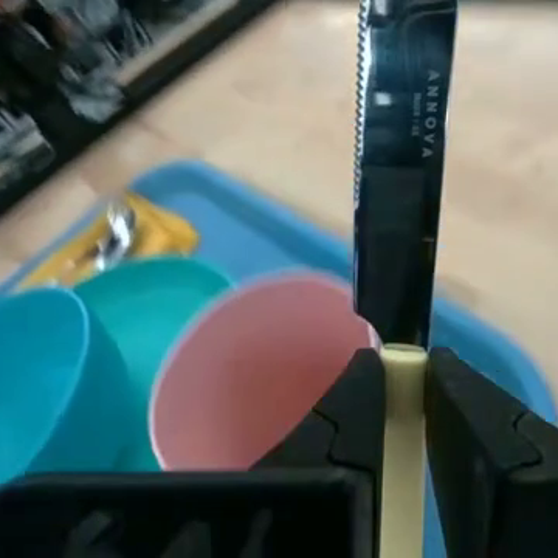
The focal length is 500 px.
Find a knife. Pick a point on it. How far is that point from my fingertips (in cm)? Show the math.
Where the fingertips would meet: pixel (398, 367), depth ≈ 10.9 cm
Knife: pixel (397, 171), depth ≈ 8.3 cm
Ahead = object depth - fingertip depth = 8.3 - 10.9 = -2.6 cm
Right of the fingertips ≈ -0.3 cm
Down from the fingertips ≈ -3.7 cm
Distance = sqrt(ahead^2 + right^2 + down^2) = sqrt((-2.6)^2 + (-0.3)^2 + (-3.7)^2) = 4.5 cm
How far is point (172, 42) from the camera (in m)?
0.74
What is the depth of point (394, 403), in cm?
9.4
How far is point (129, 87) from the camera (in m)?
0.67
